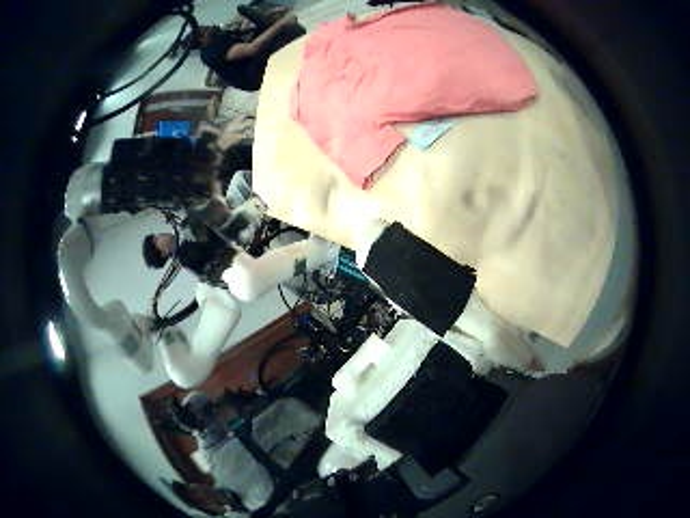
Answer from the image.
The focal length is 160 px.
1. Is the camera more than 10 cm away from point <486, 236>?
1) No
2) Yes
2) Yes
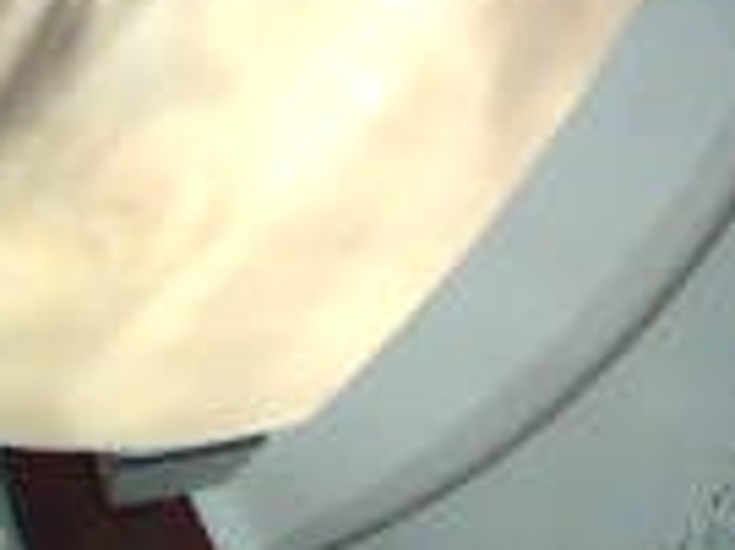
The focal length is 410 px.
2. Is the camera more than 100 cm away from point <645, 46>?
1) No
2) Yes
1) No
